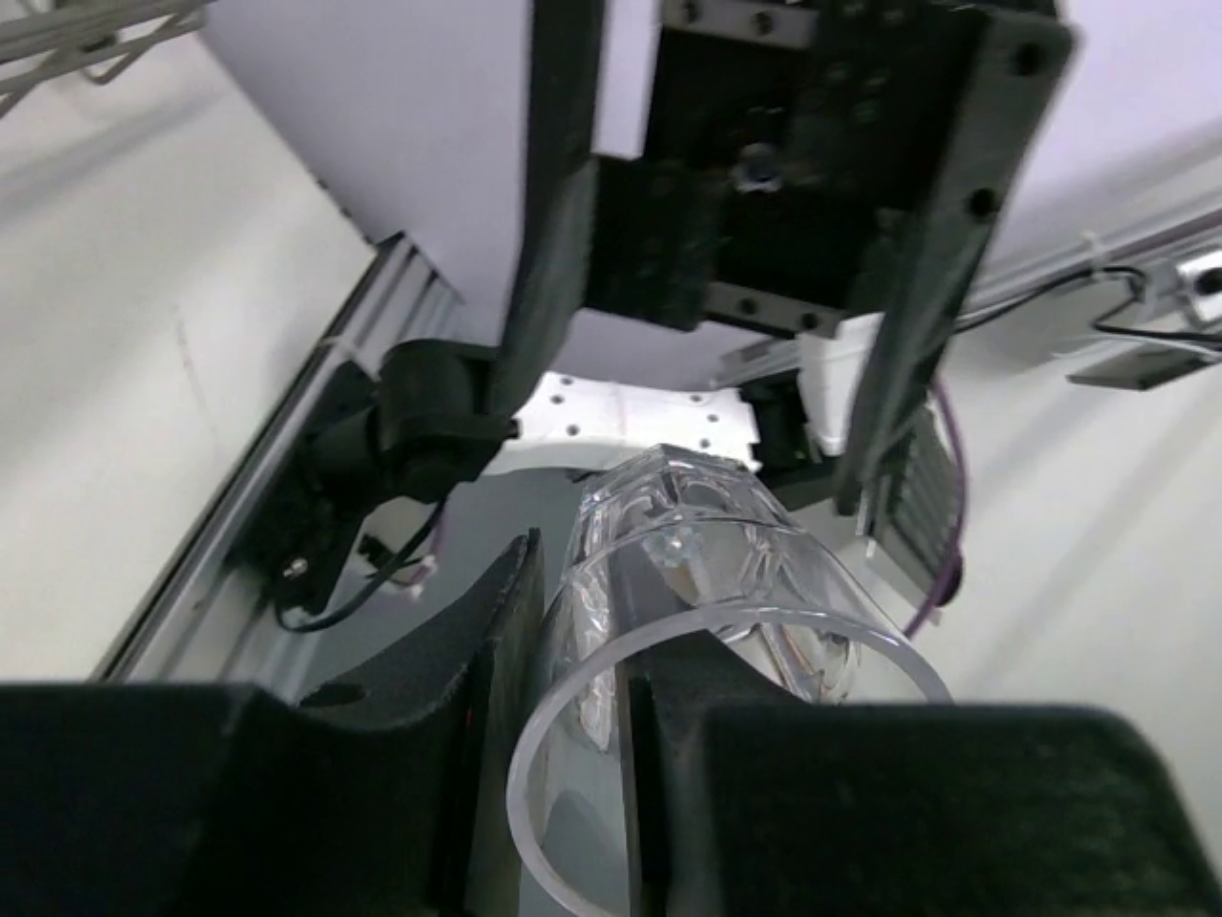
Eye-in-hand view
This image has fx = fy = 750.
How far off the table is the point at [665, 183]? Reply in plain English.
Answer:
Relative to the table, the height of the point at [665, 183] is 13 in.
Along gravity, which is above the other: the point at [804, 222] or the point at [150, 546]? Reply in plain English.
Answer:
The one that's higher is the point at [804, 222].
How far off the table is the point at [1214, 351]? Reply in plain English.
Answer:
Relative to the table, the height of the point at [1214, 351] is 22 in.
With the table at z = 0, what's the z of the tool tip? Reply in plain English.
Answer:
To bring its tips level with the table, the hand must descend 12 in.
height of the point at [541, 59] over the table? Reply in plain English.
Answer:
Measured up from the table, the point at [541, 59] is at 13 in.
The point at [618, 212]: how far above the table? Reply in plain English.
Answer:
Relative to the table, the height of the point at [618, 212] is 13 in.
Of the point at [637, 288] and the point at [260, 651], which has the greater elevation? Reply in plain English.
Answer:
The one that's higher is the point at [637, 288].
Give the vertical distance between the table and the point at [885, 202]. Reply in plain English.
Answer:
Measured up from the table, the point at [885, 202] is at 15 in.
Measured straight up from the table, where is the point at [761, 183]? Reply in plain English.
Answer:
The point at [761, 183] is 14 in above the table.
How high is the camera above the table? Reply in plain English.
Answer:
The camera is 15 in above the table.
